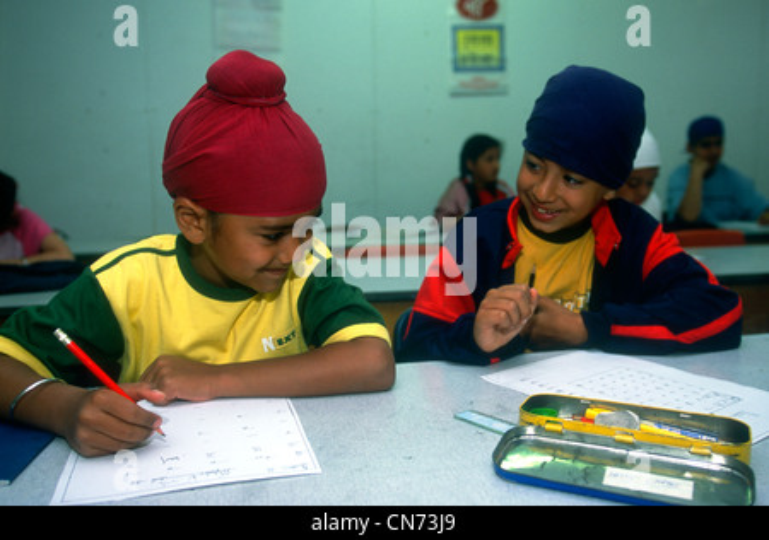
**Question:** I'm about to grab the red pencil at (93,366). How wide is it? No need to be exact. Spell it out.
**Answer:** seven millimetres

**Question:** Okay, and how long is the metal pencil tin? No need to be exact. Spell it out.
**Answer:** one hundred ninety-six millimetres

**Question:** Can you tell me whether the blue and red jacket or the red pencil at (93,366) is closer to the camera?
**Answer:** the red pencil

